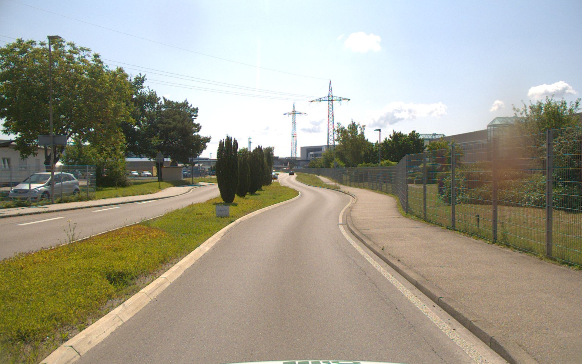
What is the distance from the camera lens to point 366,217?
1670 cm

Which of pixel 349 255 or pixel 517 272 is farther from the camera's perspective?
pixel 349 255

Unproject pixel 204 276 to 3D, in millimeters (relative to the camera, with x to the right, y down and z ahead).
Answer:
(-1435, 1451, 7671)

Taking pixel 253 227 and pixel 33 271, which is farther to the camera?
pixel 253 227

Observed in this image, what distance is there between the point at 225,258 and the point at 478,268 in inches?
176

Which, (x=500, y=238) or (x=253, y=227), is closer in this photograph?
(x=500, y=238)

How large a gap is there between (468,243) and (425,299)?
14.0 ft

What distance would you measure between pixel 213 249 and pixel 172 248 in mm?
1090

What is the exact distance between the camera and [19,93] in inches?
1304

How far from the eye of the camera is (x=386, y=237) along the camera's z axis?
11.4m

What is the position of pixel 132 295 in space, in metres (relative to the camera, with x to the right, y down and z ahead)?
(-2.03, 1.38, 6.10)

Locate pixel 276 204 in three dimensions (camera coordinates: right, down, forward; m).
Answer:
(-1.01, 1.30, 25.75)

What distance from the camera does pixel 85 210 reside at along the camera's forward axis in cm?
2248

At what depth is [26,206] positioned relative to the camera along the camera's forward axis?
75.1ft

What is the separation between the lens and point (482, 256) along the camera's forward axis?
27.4 ft

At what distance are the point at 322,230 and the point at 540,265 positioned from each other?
724cm

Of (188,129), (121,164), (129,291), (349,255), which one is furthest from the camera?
(188,129)

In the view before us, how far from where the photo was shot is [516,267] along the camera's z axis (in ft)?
24.0

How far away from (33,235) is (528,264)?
11.8 metres

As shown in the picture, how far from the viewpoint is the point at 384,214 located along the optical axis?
17.5 m

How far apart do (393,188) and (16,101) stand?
2761 cm

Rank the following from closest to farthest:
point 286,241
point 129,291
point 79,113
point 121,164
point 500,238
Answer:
point 129,291, point 500,238, point 286,241, point 79,113, point 121,164

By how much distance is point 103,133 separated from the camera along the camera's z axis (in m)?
40.5
